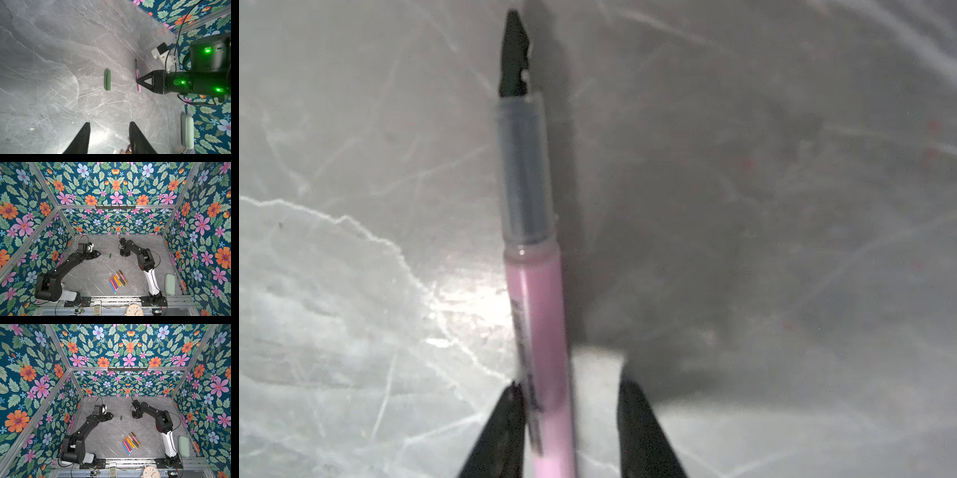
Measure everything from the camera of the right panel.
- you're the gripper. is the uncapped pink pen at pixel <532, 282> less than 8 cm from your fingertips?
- Yes.
